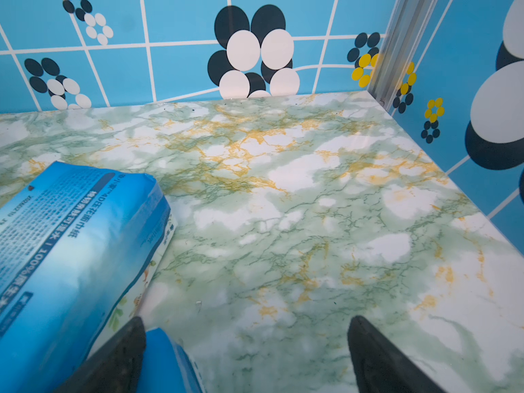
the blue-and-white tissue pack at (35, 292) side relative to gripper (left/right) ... left
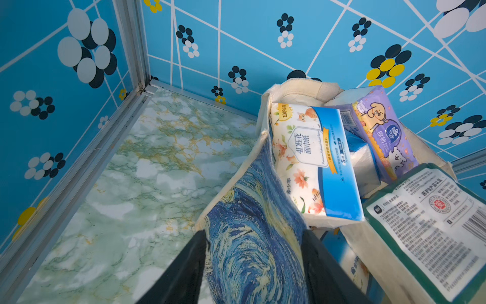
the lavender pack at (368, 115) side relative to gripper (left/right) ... right
